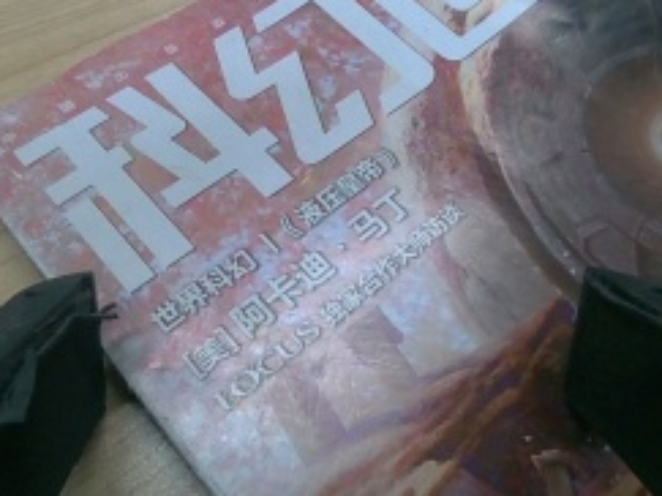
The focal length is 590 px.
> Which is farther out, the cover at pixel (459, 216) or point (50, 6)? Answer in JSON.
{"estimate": "point (50, 6)"}
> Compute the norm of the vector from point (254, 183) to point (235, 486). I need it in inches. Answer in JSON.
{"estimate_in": 2}
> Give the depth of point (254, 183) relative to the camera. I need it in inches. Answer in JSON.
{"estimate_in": 5}
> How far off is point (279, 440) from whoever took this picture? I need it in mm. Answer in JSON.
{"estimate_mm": 94}
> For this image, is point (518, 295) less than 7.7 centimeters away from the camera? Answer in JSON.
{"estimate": false}
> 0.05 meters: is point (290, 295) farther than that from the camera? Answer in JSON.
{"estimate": true}
